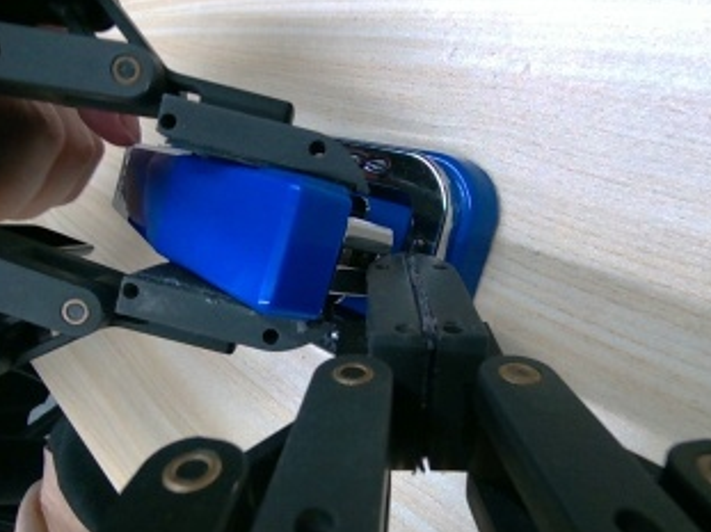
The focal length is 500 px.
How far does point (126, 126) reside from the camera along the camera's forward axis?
0.399 ft

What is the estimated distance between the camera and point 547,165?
4.44 inches

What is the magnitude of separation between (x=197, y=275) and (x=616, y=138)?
9.1 centimetres

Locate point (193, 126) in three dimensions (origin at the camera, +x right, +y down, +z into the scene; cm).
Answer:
(-2.9, -2.5, 8.8)

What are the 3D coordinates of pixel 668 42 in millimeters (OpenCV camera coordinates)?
(65, -46, 100)

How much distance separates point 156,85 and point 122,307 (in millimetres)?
41

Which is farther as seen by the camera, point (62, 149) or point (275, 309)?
point (62, 149)

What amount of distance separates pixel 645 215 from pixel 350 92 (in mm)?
93

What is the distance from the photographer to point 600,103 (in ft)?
0.35

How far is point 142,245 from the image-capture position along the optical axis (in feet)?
0.72

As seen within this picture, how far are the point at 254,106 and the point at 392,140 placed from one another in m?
0.06

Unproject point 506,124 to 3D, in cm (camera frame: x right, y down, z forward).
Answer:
(3.7, -3.5, 12.0)

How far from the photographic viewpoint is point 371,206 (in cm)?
11.4

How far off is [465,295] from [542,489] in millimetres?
35

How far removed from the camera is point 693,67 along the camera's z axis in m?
0.10

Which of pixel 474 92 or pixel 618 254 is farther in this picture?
pixel 474 92

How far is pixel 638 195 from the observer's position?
0.10 m

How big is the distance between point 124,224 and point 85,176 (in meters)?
0.09

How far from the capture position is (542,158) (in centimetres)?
11.4

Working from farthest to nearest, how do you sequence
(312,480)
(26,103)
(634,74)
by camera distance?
1. (26,103)
2. (634,74)
3. (312,480)

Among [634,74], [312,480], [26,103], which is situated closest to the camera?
[312,480]

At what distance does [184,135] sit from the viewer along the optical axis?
8.8 centimetres

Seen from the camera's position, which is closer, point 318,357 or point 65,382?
point 318,357
